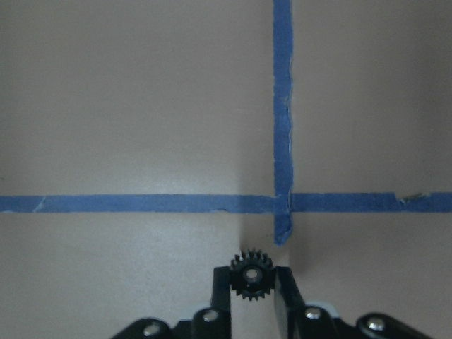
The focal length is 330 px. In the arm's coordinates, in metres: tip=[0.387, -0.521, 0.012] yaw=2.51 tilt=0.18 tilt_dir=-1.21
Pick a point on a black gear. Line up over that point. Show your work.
Black gear: at (251, 268)
Spot straight below the gripper: (252, 290)
Gap right in the image: about 0.001 m
Gap up in the image: about 0.013 m
Image right, in the arm's axes = (cos(yaw), sin(yaw)) = (cos(2.51), sin(2.51)) = (-0.807, 0.590)
Image up, in the arm's axes = (-sin(yaw), cos(yaw)) = (-0.590, -0.807)
Move = gap right * image right + gap up * image up = 0.001 * (-0.807, 0.590) + 0.013 * (-0.590, -0.807) = (-0.008, -0.010) m
New position = tip + move = (0.387, -0.521) + (-0.008, -0.010) = (0.379, -0.531) m
Distance to move = sqrt((-0.008)^2 + (-0.010)^2) = 0.013 m
Lined up to begin with (within 0.02 m)? 0.013 < 0.02, so yes
